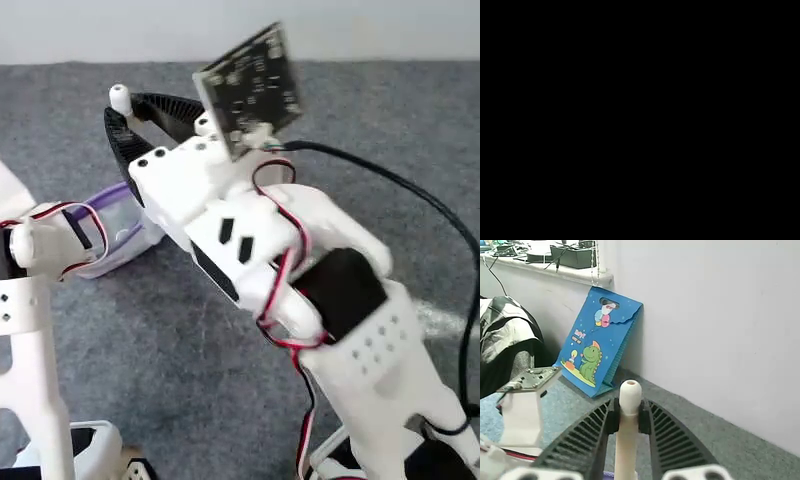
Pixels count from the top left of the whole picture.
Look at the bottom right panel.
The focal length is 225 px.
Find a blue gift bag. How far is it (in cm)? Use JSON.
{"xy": [597, 342], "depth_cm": 62.2}
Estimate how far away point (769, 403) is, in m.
0.440
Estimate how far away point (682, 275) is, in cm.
48.0
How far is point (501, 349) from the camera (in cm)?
74.2
